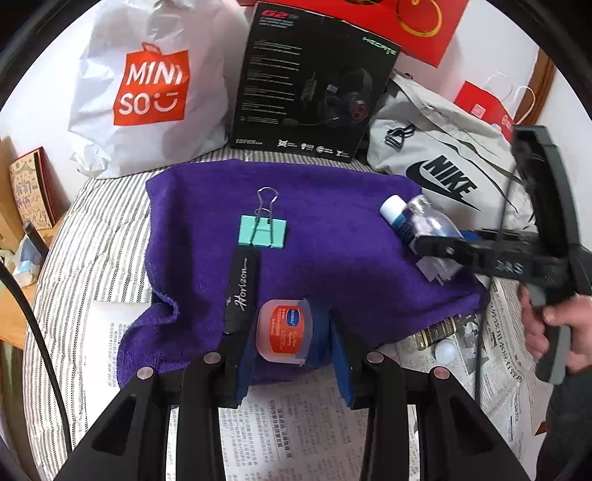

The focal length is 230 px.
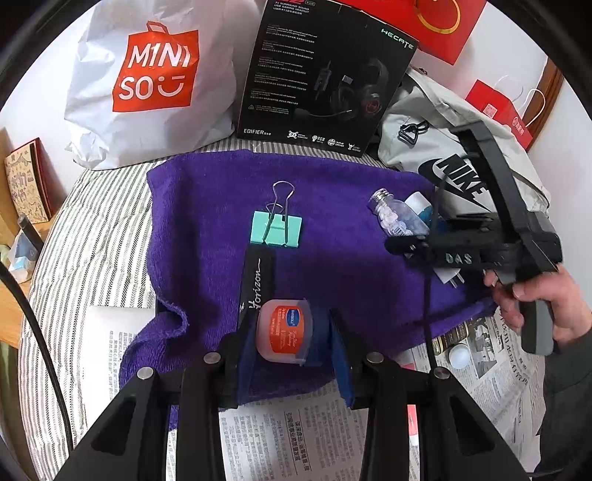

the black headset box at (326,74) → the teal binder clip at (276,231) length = 22.6 centimeters.
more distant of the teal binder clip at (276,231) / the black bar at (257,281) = The teal binder clip.
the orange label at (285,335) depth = 10.3 centimeters.
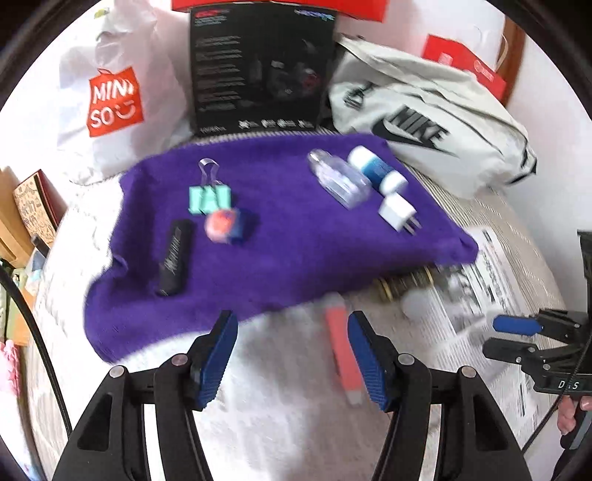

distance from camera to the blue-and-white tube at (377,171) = 24.7 centimeters.
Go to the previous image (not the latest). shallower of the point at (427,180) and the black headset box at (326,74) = The black headset box at (326,74).
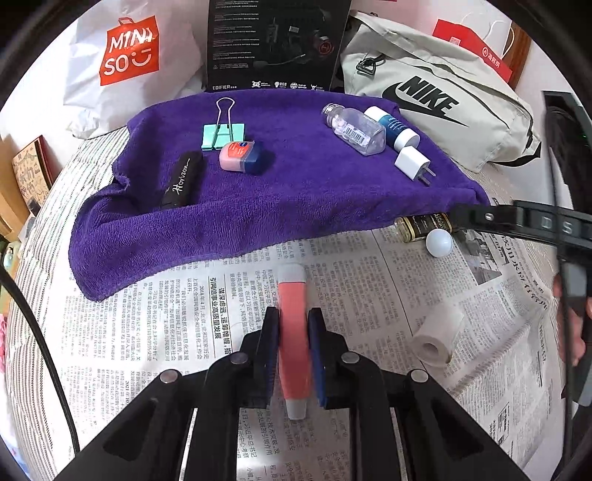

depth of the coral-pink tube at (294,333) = 11.3 centimeters.
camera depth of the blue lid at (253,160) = 16.7 centimeters.
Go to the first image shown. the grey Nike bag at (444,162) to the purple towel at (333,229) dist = 23.8 centimeters.
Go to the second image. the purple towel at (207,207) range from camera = 19.7 centimeters.
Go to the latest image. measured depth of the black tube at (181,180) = 15.6 centimeters.
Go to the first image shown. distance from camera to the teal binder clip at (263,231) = 20.8 centimeters.
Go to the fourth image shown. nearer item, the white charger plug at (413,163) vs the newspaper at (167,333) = The newspaper.
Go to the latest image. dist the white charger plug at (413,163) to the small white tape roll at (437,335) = 17.6 centimeters.
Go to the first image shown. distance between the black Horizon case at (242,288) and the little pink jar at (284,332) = 7.7 centimeters.
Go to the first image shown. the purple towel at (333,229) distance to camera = 24.9 centimeters.
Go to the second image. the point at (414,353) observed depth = 17.4 centimeters.
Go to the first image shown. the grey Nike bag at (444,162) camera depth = 28.6 centimeters.
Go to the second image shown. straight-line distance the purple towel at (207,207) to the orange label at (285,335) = 14.6 centimeters.
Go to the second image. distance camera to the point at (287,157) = 22.6 centimeters.
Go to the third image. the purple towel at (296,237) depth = 21.3 centimeters.
